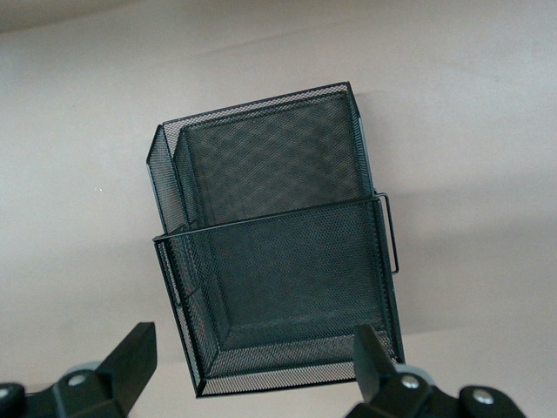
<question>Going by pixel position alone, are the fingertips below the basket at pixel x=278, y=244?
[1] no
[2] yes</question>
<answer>2</answer>
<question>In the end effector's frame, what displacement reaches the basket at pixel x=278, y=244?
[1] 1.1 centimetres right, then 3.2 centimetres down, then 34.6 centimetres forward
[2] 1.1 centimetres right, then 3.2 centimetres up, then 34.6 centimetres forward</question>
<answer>1</answer>
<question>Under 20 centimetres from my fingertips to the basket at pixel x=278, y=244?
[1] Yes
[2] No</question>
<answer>2</answer>
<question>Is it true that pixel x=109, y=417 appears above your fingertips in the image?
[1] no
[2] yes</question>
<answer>1</answer>
